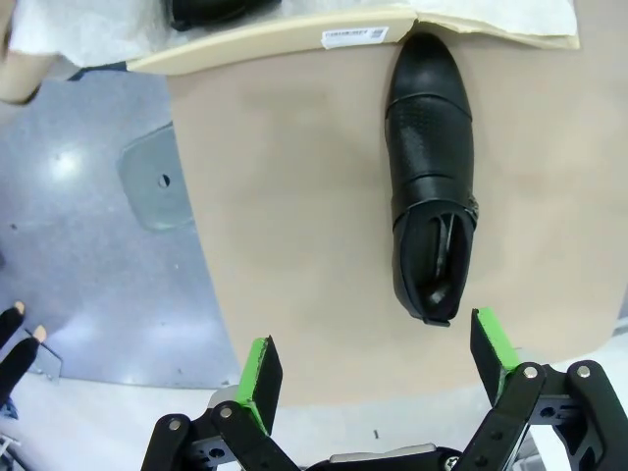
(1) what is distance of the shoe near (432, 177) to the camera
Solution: 0.278 m
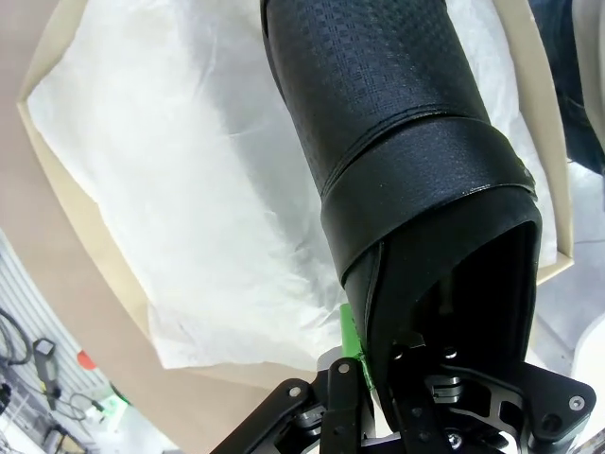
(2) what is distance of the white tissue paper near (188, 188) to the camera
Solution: 0.221 m
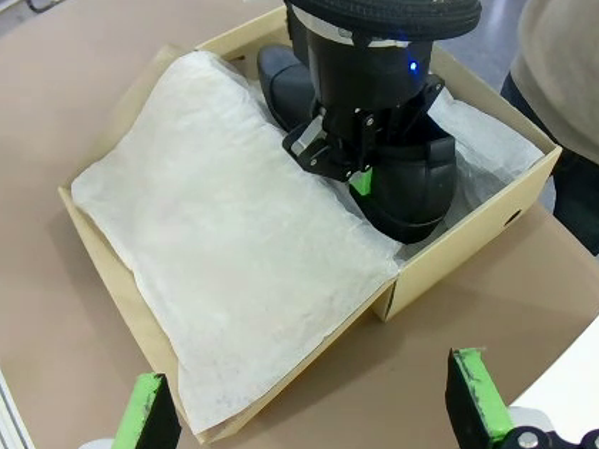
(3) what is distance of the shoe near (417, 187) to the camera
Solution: 0.376 m
